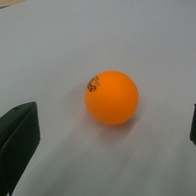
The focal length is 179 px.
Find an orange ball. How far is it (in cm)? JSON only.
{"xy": [111, 97], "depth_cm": 11.8}
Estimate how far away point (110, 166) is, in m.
0.125
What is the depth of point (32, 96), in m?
0.153
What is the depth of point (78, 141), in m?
0.134
